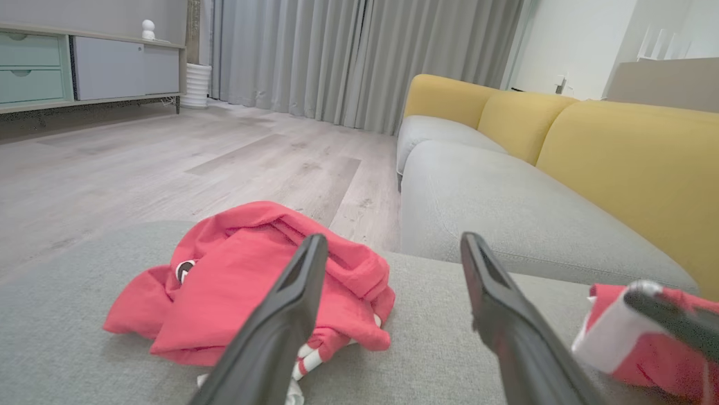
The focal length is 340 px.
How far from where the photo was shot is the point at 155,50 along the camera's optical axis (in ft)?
7.549

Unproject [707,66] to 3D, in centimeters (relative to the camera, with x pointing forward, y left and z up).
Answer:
(104.4, -120.9, 48.1)

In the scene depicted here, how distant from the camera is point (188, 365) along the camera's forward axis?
22.2cm

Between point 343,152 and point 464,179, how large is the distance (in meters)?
1.699

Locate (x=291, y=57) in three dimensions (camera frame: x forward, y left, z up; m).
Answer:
(3.507, 0.667, 1.448)

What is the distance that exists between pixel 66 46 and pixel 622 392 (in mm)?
2351

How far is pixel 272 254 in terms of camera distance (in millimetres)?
260

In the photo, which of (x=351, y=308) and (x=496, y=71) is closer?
(x=351, y=308)

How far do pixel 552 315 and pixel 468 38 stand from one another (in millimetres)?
3500

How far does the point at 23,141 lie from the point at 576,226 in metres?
2.247

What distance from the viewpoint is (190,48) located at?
9.531 feet

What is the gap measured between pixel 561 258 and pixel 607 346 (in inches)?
15.92

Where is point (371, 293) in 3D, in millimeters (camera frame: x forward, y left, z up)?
(248, -9, -67)

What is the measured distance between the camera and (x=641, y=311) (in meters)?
0.183

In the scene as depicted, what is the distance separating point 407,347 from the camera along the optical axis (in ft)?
0.850

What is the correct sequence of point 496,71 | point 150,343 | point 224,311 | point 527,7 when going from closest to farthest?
point 224,311
point 150,343
point 527,7
point 496,71

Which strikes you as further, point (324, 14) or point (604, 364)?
point (324, 14)

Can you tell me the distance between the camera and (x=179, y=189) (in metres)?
1.412

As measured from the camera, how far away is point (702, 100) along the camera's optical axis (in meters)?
1.042

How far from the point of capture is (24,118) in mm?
1968

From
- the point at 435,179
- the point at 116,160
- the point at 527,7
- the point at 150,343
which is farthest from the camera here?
the point at 527,7

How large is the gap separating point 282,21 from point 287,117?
91.4 cm

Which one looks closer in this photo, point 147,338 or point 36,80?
point 147,338
